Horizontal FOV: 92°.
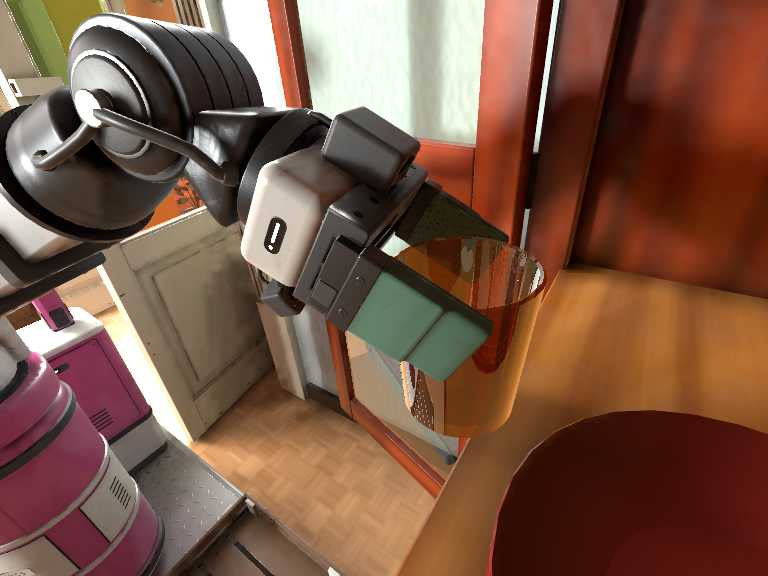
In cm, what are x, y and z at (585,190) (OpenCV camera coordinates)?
(20.2, -9.8, 37.1)

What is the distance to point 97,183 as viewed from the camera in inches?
7.80

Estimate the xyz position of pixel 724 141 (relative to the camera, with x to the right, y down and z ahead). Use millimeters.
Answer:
(275, -118, 298)

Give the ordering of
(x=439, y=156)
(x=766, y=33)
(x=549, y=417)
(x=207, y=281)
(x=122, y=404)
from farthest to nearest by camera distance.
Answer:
(x=207, y=281)
(x=122, y=404)
(x=439, y=156)
(x=766, y=33)
(x=549, y=417)

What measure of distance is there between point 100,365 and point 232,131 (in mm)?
963

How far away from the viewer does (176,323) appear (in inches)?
48.53

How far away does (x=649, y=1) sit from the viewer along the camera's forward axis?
286mm

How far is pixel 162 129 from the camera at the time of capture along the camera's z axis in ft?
0.55

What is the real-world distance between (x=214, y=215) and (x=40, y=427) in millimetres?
637

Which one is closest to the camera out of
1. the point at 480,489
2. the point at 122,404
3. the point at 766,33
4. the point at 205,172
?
the point at 205,172

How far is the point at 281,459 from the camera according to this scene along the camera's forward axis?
1.31 metres

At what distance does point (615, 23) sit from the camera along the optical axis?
285 millimetres

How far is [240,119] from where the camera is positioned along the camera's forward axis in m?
0.16

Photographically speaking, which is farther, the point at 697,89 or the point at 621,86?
the point at 621,86

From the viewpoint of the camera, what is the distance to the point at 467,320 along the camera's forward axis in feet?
0.48

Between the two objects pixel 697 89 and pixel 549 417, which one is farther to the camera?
pixel 697 89

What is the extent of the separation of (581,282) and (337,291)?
307mm

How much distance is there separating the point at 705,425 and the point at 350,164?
19.8 centimetres

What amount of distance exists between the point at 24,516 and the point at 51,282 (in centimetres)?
51.2

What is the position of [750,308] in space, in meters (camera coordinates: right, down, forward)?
(0.316, 0.018, 0.319)

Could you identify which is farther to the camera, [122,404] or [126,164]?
[122,404]

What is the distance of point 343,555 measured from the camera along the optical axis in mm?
1039

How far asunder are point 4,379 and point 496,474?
2.356 ft
